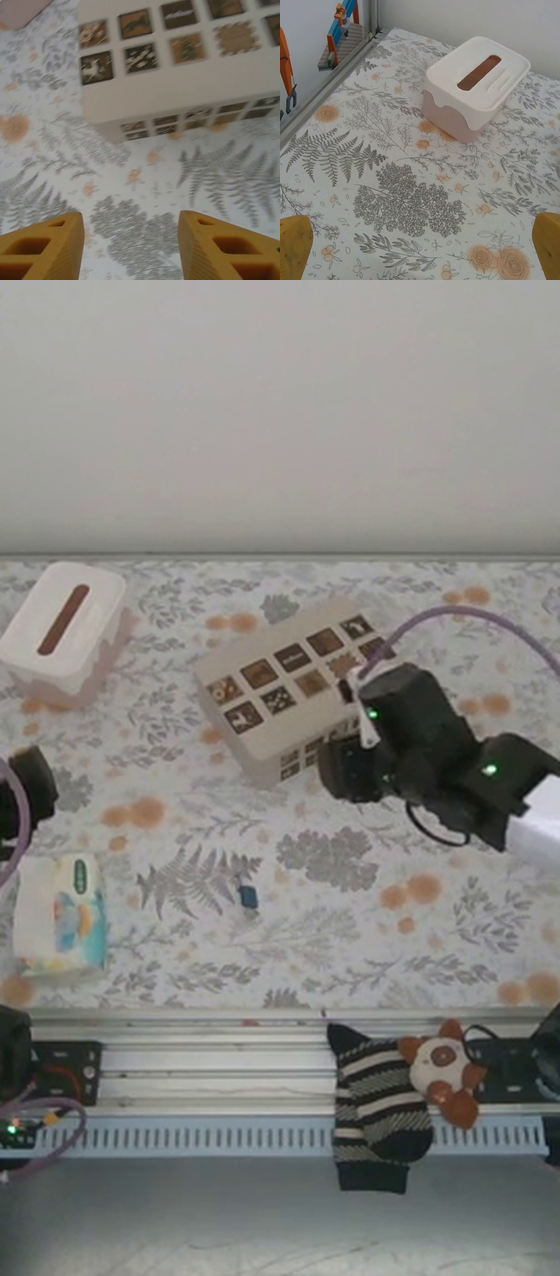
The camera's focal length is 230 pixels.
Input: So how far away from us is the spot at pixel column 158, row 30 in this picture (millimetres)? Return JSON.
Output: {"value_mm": 260}
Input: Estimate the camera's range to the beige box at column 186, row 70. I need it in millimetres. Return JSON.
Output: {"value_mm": 240}
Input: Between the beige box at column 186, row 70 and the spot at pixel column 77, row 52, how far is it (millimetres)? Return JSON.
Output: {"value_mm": 214}
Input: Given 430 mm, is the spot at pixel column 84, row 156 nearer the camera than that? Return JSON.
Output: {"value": true}
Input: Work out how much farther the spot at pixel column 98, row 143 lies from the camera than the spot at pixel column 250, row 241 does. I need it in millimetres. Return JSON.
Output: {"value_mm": 250}
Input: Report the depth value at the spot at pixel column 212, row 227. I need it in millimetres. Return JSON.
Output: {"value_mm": 78}
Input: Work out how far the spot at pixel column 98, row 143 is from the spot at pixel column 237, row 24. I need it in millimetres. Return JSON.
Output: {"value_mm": 219}
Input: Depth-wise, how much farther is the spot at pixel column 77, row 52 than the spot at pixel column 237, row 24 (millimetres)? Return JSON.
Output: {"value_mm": 123}
